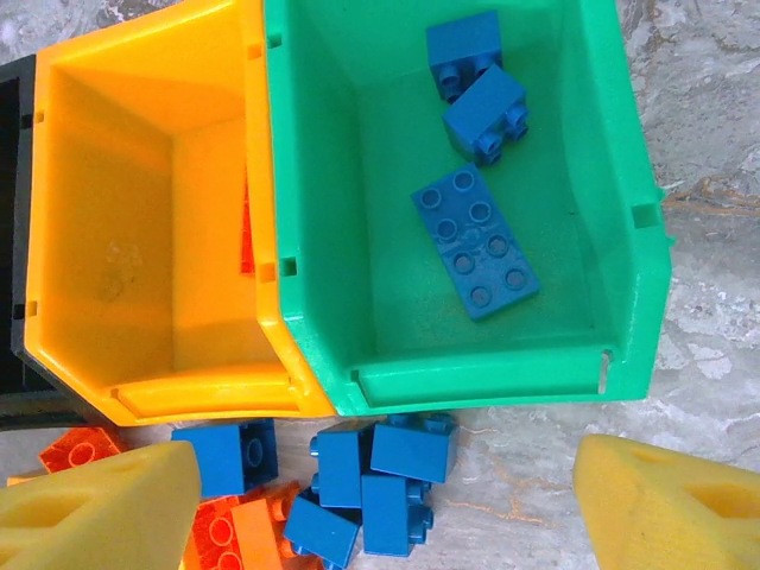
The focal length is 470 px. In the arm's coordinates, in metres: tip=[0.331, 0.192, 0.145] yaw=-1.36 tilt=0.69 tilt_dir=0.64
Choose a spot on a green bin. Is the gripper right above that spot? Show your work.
Green bin: pixel (393, 380)
Where the gripper would land: (464, 414)
Gap right in the picture ≈ -0.025 m
Gap up in the picture ≈ 0.013 m
Picture right, in the arm's axes = (cos(yaw), sin(yaw)) = (cos(-1.36), sin(-1.36)) = (0.209, -0.978)
Picture up, in the arm's axes = (-sin(yaw), cos(yaw)) = (0.978, 0.209)
Move = gap right · picture right + gap up · picture up = -0.025 · (0.209, -0.978) + 0.013 · (0.978, 0.209) = (0.007, 0.027) m
Target = tip + move = (0.331, 0.192) + (0.007, 0.027) = (0.338, 0.219) m
Distance to move = √(0.007² + 0.027²) = 0.028 m
Lined up (within 0.02 m)? 0.028 ≥ 0.02, so no
